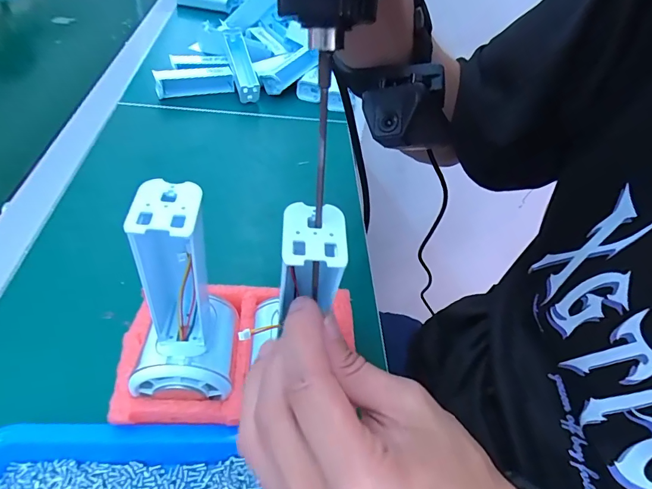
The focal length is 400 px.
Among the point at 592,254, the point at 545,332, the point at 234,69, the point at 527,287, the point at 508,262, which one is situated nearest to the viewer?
the point at 592,254

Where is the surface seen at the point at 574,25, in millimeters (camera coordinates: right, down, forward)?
(141, -125, 229)

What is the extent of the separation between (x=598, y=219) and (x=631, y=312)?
0.06 meters

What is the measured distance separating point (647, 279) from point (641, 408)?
69mm

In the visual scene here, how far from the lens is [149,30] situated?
75.1 cm

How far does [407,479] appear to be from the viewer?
13.3 centimetres

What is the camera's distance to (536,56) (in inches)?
9.83

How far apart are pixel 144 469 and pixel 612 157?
0.33 metres

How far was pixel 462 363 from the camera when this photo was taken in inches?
14.12

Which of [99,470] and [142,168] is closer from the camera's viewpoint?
[99,470]

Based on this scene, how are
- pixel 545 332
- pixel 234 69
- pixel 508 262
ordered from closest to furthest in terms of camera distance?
pixel 545 332
pixel 234 69
pixel 508 262

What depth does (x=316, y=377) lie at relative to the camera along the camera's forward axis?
0.14 meters

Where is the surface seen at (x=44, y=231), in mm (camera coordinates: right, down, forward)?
(-253, -12, 362)

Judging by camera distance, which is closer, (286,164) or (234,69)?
(286,164)

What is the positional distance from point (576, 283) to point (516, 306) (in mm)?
75

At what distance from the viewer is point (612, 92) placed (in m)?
0.23

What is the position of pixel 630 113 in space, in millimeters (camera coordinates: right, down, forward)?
(165, -71, 218)

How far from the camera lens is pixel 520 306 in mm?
326

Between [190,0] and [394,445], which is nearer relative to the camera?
[394,445]

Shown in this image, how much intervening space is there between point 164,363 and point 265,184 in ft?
0.84

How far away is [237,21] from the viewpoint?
0.70m

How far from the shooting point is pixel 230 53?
0.59m

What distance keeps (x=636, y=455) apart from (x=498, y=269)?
0.59m
